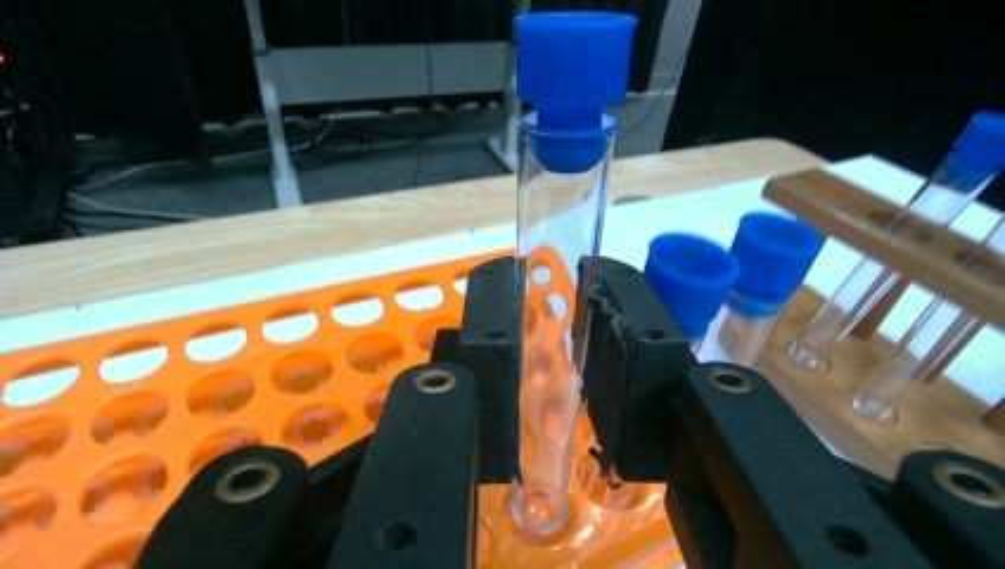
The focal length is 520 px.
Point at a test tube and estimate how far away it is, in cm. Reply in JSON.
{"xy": [574, 43], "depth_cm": 5.5}
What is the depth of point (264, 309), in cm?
17.5
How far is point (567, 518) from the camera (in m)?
0.120
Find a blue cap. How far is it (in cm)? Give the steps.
Pixel: (776, 245)
Edges: (741, 314), (788, 218)
Span in pixels = sqrt((788 - 741)^2 + (314 - 218)^2) = 107 px
Real span: about 2.2 cm
Depth = focal length * real span / span in pixels = 520 * 2.2 / 107 = 10.7 cm
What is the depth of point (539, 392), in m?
0.086
